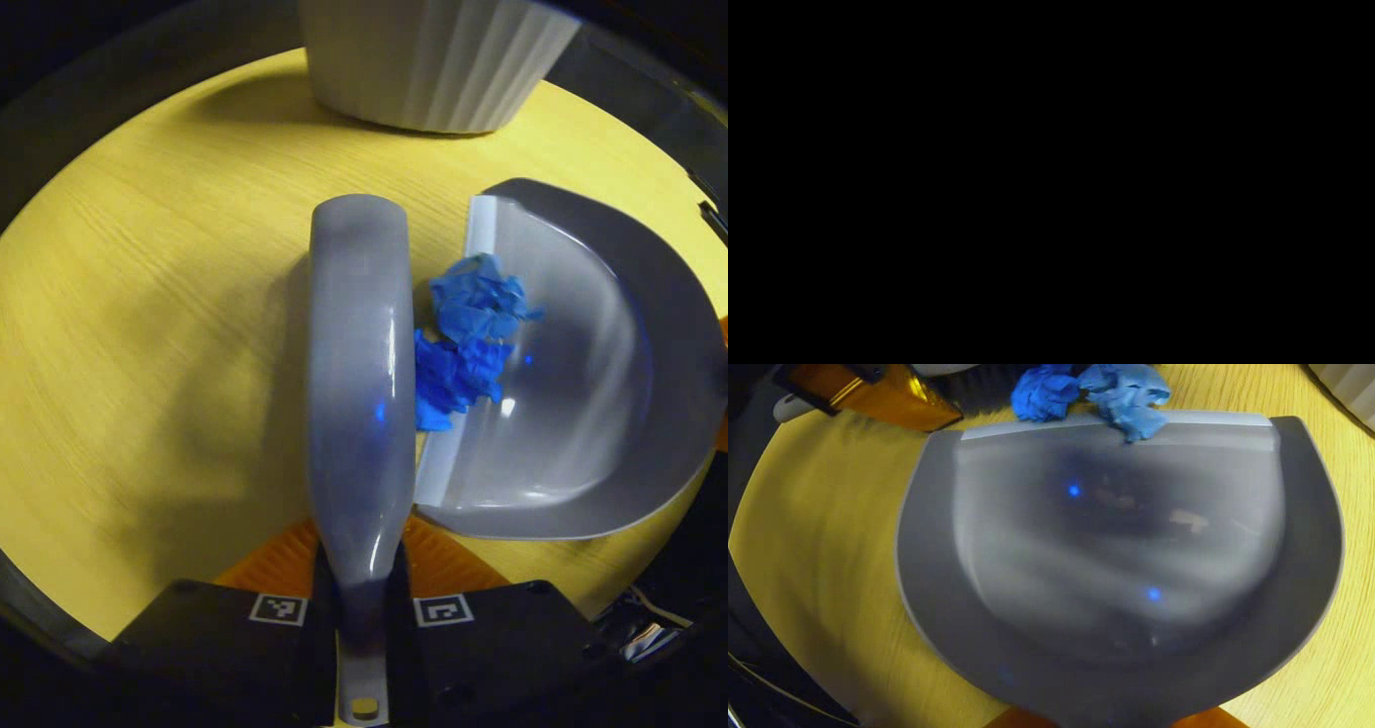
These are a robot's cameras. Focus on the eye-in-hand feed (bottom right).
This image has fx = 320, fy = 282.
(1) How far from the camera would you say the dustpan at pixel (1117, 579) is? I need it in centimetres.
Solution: 14.7 centimetres
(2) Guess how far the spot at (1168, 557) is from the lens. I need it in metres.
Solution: 0.143 metres
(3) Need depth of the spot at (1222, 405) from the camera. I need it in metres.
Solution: 0.154 metres
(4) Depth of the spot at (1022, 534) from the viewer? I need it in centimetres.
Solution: 16.6 centimetres
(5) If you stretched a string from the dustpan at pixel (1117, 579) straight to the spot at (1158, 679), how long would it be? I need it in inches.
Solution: 2.3 inches
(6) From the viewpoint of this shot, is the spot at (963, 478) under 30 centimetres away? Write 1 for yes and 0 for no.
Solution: 1
